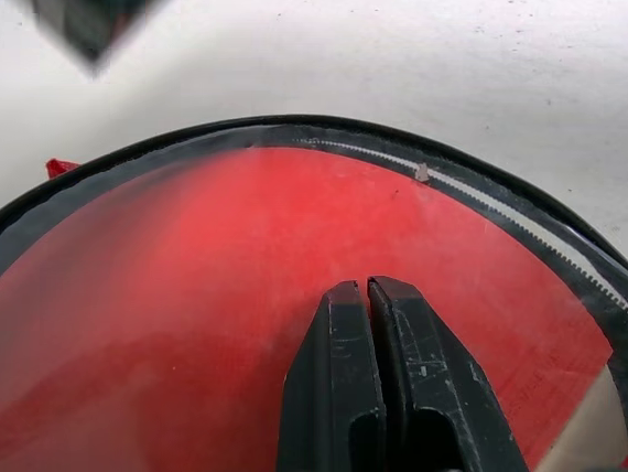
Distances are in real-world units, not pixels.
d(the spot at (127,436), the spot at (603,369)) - 10.5 centimetres.
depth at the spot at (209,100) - 19.0 centimetres.
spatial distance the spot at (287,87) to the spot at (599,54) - 14.3 centimetres.
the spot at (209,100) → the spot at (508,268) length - 13.9 centimetres.
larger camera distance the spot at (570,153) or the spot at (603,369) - The spot at (570,153).
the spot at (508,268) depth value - 11.3 centimetres.
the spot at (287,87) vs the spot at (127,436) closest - The spot at (127,436).
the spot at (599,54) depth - 19.6 centimetres.
